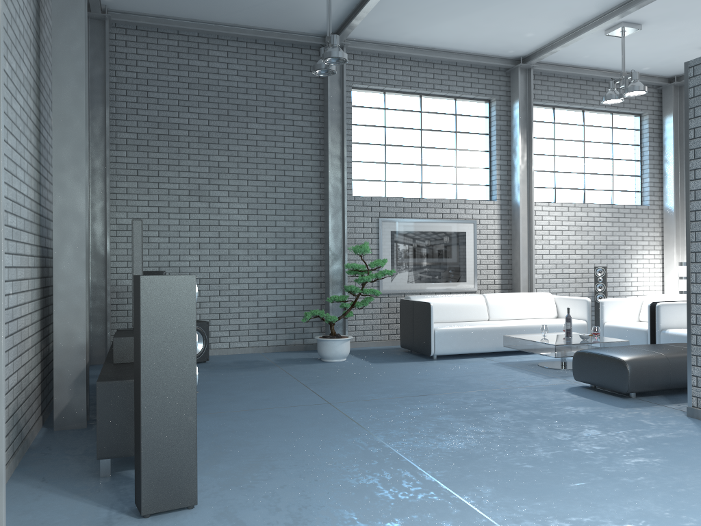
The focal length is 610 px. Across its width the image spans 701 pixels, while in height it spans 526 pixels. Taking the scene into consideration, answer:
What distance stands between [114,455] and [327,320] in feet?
12.5

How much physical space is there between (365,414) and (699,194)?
2792 mm

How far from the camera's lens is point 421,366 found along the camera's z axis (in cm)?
648

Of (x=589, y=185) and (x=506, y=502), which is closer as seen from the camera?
(x=506, y=502)

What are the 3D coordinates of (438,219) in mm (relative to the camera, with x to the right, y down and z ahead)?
(1219, -602, 8414)

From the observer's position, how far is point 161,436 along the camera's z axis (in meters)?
2.64

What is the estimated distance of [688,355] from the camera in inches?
168

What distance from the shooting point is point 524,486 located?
295 centimetres

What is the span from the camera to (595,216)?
9.31 meters

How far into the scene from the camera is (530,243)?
340 inches

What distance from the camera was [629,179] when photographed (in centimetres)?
978

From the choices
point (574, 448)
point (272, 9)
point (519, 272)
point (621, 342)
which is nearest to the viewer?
point (574, 448)

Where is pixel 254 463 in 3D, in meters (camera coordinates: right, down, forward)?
(-0.53, 1.10, 3.33)

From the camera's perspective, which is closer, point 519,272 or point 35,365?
point 35,365

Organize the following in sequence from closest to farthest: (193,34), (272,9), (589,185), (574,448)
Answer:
1. (574,448)
2. (272,9)
3. (193,34)
4. (589,185)

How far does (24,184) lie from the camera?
363 cm

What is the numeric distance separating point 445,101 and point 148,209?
4.38m

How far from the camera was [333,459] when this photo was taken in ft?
11.1

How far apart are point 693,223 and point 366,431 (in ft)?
8.81

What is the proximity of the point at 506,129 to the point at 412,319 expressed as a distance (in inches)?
133

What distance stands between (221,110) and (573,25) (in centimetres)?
444

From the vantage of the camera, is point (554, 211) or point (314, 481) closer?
point (314, 481)

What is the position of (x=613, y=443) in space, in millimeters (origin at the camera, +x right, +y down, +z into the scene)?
(1583, 1085, 3651)
